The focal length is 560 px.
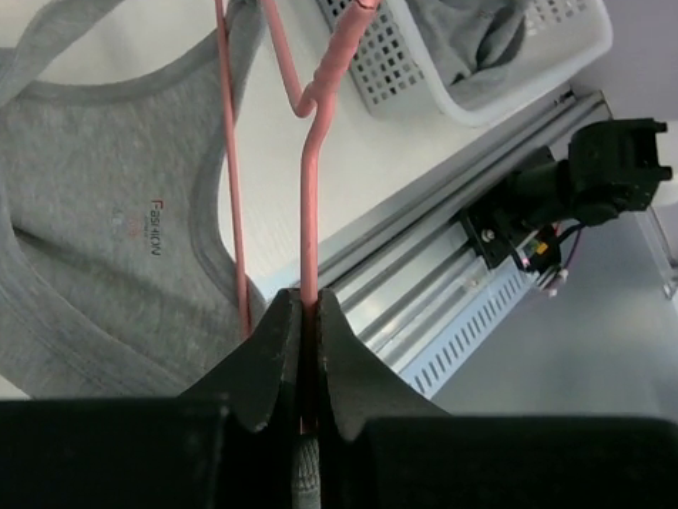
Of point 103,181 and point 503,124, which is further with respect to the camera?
point 503,124

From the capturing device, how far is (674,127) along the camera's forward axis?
0.498 m

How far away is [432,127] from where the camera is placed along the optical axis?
566 mm

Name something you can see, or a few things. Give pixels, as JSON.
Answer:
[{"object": "pink wire", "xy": [308, 216]}]

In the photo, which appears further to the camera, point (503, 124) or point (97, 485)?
point (503, 124)

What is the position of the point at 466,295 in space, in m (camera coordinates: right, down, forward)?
(0.123, 0.040, 0.550)

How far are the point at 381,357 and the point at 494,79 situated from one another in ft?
0.836

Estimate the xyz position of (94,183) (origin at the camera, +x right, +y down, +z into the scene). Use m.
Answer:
(-0.119, -0.035, 0.261)

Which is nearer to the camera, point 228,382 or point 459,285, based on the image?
point 228,382

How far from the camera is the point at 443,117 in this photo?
580 millimetres

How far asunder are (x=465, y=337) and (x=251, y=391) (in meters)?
0.479

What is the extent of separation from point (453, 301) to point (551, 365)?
0.168 m

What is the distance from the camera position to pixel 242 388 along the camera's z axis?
83 millimetres

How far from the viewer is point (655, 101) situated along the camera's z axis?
77.4 centimetres

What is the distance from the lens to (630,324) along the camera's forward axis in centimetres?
75.3

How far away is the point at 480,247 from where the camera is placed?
56.7cm

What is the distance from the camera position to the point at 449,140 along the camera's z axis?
1.907 feet

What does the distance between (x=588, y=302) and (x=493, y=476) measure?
0.725 meters
